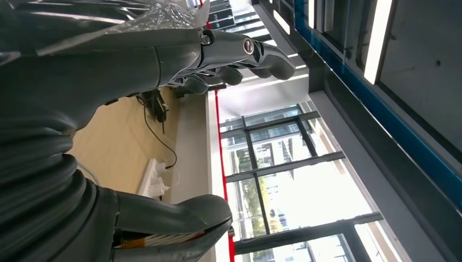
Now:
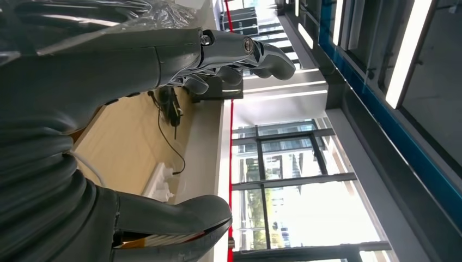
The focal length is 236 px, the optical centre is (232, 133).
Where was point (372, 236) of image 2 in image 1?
[364, 209]
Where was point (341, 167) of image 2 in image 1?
[329, 148]
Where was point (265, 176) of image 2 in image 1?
[257, 165]
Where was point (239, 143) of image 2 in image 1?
[228, 135]
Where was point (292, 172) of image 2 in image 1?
[283, 159]
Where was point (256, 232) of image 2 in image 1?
[254, 221]
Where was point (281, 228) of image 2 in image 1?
[278, 215]
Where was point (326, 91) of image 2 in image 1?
[307, 75]
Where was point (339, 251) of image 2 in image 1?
[335, 227]
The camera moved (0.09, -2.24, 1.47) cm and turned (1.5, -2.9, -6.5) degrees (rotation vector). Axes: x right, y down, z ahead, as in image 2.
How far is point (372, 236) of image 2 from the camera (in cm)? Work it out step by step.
Match in image 1: (364, 209)
Lens distortion: small
With the camera's turn undone = (364, 209) rotated by (-1.5, 2.9, 6.5) degrees = (371, 234)
Shift in y = 234 - 236 = -2 px, too small to triangulate
Estimated depth ≈ 313.2 cm
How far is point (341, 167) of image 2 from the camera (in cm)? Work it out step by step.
Match in image 1: (329, 148)
Lens distortion: small
With the camera's turn undone = (329, 148) rotated by (-1.5, 2.9, 6.5) degrees = (341, 166)
Shift in y = 166 - 167 = -1 px, too small to triangulate
Estimated depth ≈ 386.4 cm
